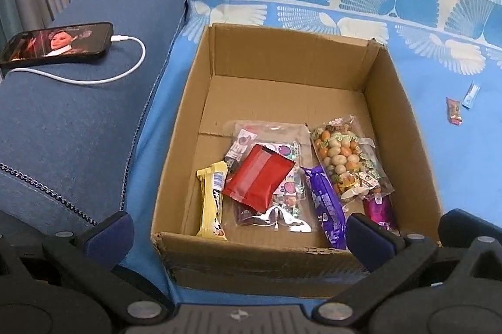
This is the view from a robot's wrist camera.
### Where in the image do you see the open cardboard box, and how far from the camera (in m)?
column 413, row 124, 0.36m

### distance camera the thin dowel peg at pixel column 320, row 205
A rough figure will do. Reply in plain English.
This photo doesn't show any thin dowel peg.

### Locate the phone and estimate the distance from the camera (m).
column 58, row 48, 0.36m

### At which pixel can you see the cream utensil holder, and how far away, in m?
I don't see any cream utensil holder in this image.

